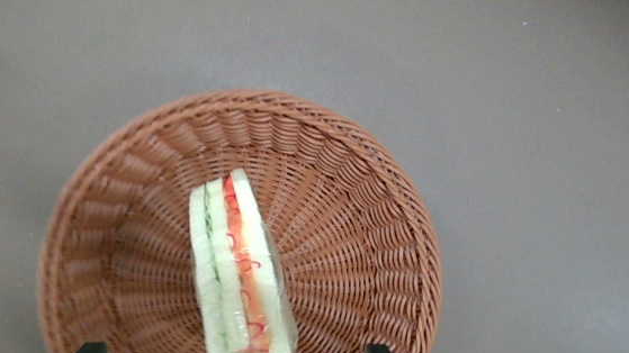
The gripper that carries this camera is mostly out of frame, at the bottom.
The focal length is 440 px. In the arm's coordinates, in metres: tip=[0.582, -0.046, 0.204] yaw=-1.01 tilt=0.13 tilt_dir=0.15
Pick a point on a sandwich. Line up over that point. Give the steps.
Sandwich: at (237, 274)
Spot straight below the gripper: (242, 292)
Offset right in the picture ≈ -0.003 m
Offset up in the picture ≈ 0.009 m
Picture right, in the arm's axes = (cos(yaw), sin(yaw)) = (cos(-1.01), sin(-1.01)) = (0.532, -0.847)
Picture up, in the arm's axes = (-sin(yaw), cos(yaw)) = (0.847, 0.532)
Move = offset right × picture right + offset up × picture up = -0.003 × (0.532, -0.847) + 0.009 × (0.847, 0.532) = (0.006, 0.007) m
New position = tip + move = (0.582, -0.046) + (0.006, 0.007) = (0.588, -0.039) m
Distance to move = √(0.006² + 0.007²) = 0.009 m
Lined up already (within 0.02 m)? 0.009 < 0.02, so yes
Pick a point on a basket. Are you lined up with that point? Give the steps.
Basket: at (359, 217)
Spot straight below the gripper: (242, 292)
Offset right in the picture ≈ 0.095 m
Offset up in the picture ≈ 0.037 m
Picture right, in the arm's axes = (cos(yaw), sin(yaw)) = (cos(-1.01), sin(-1.01)) = (0.532, -0.847)
Picture up, in the arm's axes = (-sin(yaw), cos(yaw)) = (0.847, 0.532)
Move = offset right × picture right + offset up × picture up = 0.095 × (0.532, -0.847) + 0.037 × (0.847, 0.532) = (0.082, -0.061) m
New position = tip + move = (0.582, -0.046) + (0.082, -0.061) = (0.664, -0.107) m
Distance to move = √(0.082² + (-0.061)²) = 0.102 m
Lined up (within 0.02 m)? 0.102 ≥ 0.02, so no
